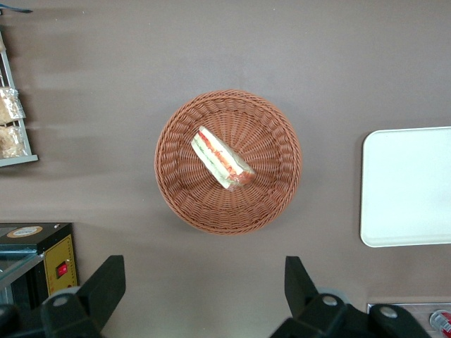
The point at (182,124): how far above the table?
3.7 cm
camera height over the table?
59.7 cm
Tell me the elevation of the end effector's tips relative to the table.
44.5 cm
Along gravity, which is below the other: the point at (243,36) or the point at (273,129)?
The point at (243,36)
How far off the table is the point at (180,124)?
4.1 cm
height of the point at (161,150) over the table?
5.8 cm
